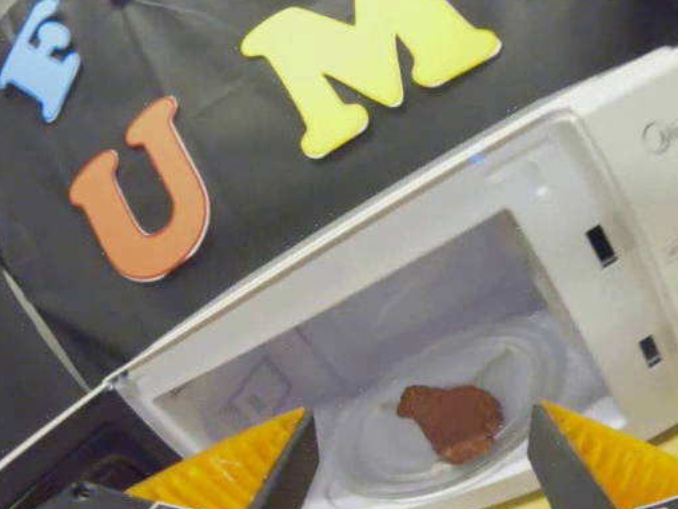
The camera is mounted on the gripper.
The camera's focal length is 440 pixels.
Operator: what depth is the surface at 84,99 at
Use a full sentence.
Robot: The range from the camera to the surface at 84,99 is 70.2 centimetres.
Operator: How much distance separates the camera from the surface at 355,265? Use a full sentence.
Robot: The image puts the surface at 355,265 at a depth of 22.8 centimetres.
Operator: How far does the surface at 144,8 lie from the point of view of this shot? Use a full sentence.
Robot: The surface at 144,8 lies at roughly 64.8 centimetres from the camera.
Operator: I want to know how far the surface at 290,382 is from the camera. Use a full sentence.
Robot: The image puts the surface at 290,382 at a depth of 48.7 centimetres.
